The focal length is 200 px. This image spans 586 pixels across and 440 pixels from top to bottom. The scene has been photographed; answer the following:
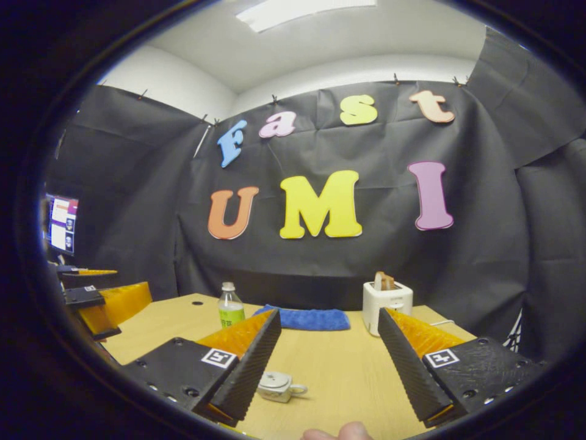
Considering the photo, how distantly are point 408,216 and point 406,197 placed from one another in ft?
0.269

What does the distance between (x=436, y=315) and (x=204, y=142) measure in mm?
1770

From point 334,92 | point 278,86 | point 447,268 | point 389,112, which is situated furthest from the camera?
point 278,86

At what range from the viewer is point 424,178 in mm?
602

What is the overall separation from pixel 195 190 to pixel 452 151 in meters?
1.392

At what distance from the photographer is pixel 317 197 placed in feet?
2.675

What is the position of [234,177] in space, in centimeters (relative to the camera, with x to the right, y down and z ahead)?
(-33.9, -26.7, 103.8)

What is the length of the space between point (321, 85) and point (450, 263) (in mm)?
1890

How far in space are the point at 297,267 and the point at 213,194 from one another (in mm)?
684

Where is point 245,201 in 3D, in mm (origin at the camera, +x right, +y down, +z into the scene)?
(-241, -105, 957)

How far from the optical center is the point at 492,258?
16.44 inches

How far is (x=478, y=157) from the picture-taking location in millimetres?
494

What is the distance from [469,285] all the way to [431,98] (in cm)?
106.7

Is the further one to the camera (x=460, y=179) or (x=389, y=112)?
(x=389, y=112)

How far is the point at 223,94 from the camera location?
1.739 metres

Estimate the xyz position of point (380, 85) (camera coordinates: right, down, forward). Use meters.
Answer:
(0.475, -0.957, 0.835)

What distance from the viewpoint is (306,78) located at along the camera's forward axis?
1.532 m

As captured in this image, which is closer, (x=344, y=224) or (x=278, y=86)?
(x=344, y=224)

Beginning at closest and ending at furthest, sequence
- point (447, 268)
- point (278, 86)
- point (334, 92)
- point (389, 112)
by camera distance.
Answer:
1. point (447, 268)
2. point (389, 112)
3. point (334, 92)
4. point (278, 86)

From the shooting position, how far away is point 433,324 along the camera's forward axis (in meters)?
0.409

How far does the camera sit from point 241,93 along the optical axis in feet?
6.241

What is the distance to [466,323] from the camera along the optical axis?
0.420 meters

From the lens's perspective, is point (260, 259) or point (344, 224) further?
point (260, 259)
